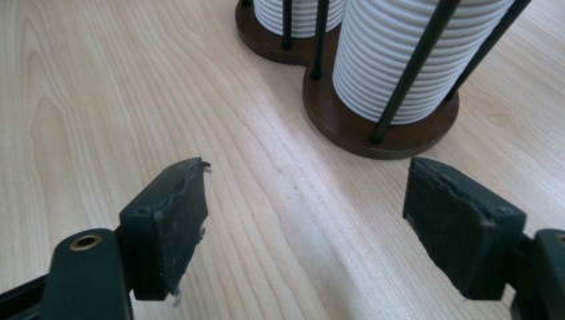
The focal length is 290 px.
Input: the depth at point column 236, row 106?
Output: Roughly 0.212 m.
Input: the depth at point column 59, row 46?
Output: Roughly 0.250 m.
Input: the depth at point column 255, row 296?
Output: Roughly 0.151 m.
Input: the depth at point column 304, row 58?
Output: Roughly 0.218 m.
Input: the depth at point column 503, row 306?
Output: Roughly 0.137 m.
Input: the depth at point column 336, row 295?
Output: Roughly 0.150 m.
